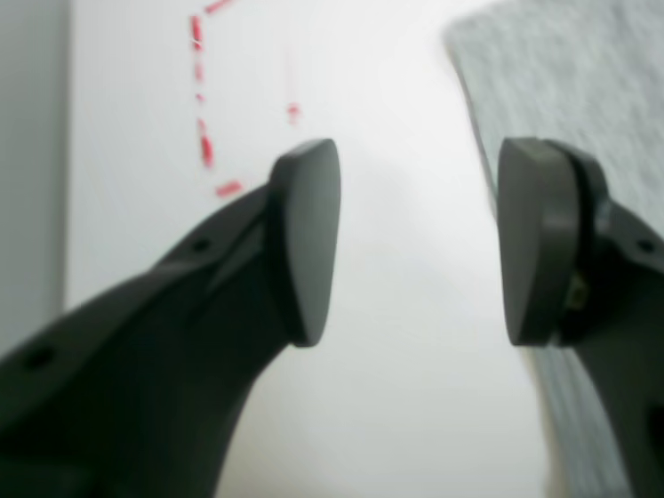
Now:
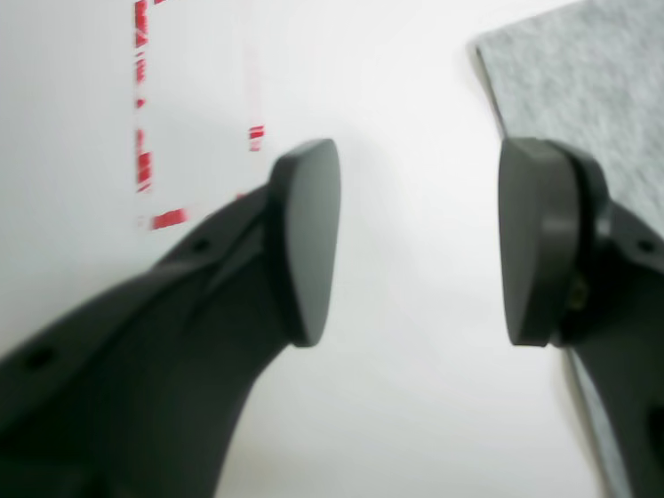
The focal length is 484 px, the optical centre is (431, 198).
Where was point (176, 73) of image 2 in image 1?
[217, 74]
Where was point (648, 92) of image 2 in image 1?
[588, 58]
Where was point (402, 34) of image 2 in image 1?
[392, 27]
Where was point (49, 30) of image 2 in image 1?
[121, 48]
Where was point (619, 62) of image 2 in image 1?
[565, 35]
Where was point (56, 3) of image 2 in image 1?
[125, 25]
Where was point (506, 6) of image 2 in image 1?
out of view
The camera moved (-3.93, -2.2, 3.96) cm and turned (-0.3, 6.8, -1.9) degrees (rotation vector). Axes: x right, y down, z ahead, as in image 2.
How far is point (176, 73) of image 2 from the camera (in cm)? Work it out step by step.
Match in image 1: (217, 74)
Lens distortion: small
Without the rotation = (217, 74) rotated by (0.3, -6.8, 1.9) degrees = (148, 55)
Disparity in x = 148 - 176 = -28 px
Pixels from centre = 148 - 431 = -283 px
Depth = (focal length × move right - pixels from centre × move ahead) / disparity = (484 × (-3.93) - (-283) × 3.96) / (-28) = (-1902.12 - (-1120.68)) / (-28) = -781.44 / (-28) = 27.9 cm
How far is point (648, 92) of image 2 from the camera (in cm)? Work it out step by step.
Match in image 1: (588, 58)
Lens distortion: small
Without the rotation = (588, 58) rotated by (0.3, -6.8, 1.9) degrees = (531, 64)
Disparity in x = 531 - 648 = -117 px
Pixels from centre = 531 - 431 = 100 px
Depth = (focal length × move right - pixels from centre × move ahead) / disparity = (484 × (-3.93) - 100 × 3.96) / (-117) = (-1902.12 - 396) / (-117) = -2298.12 / (-117) = 19.6 cm
